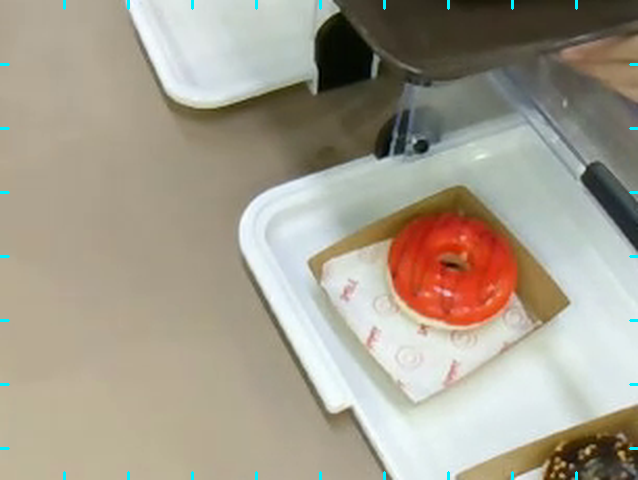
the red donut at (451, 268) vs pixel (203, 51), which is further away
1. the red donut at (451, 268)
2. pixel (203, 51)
2
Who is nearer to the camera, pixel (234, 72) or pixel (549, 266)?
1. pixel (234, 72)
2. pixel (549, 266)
2
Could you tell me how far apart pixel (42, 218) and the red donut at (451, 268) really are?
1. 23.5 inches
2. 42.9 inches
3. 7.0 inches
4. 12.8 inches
4
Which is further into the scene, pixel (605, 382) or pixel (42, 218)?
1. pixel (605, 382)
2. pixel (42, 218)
2
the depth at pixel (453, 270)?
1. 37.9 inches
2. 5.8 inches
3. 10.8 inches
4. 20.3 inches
4
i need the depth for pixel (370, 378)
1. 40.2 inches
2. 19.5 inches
2
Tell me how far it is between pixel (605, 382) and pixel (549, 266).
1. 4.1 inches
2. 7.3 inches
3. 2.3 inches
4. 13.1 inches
1
